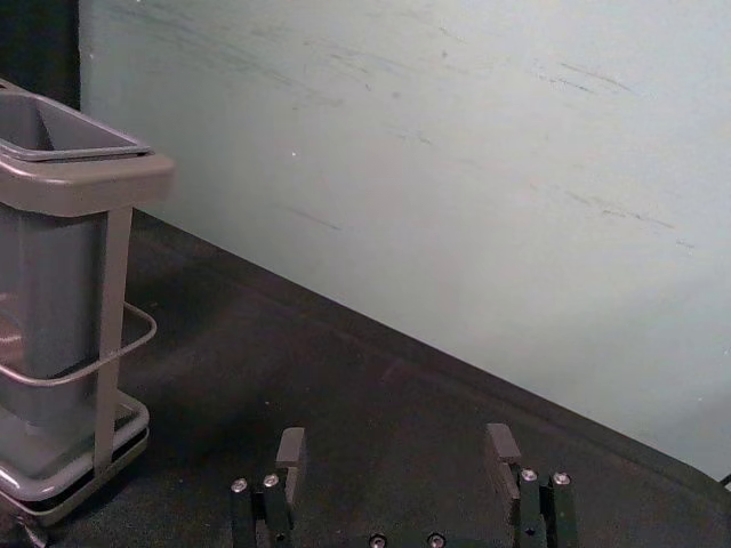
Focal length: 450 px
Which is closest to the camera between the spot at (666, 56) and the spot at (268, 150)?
spot at (666, 56)

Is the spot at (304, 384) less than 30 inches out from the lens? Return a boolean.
true

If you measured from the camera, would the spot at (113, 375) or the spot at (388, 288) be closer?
spot at (113, 375)

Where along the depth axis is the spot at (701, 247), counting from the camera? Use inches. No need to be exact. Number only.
23

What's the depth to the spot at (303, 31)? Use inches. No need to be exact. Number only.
26

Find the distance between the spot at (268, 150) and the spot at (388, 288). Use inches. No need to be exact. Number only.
12

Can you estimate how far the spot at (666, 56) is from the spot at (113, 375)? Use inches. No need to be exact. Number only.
26

